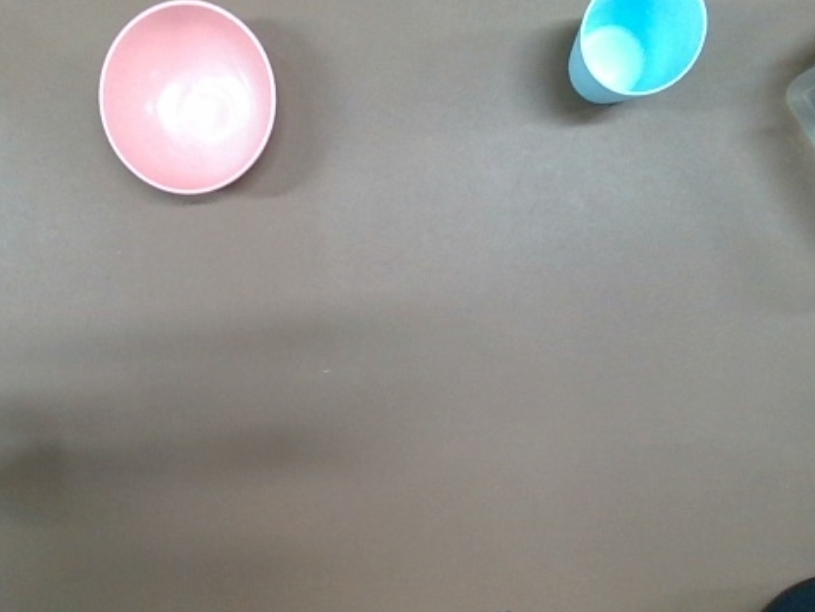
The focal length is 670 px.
(1) In a per-half count of items, which half's total, left or right, does the pink bowl @ (185, 80) add to?
Solution: left
(2) If an object at the centre and the pale blue cup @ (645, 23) were listed from right to left, would the pale blue cup be listed after or before the centre object?
Solution: before
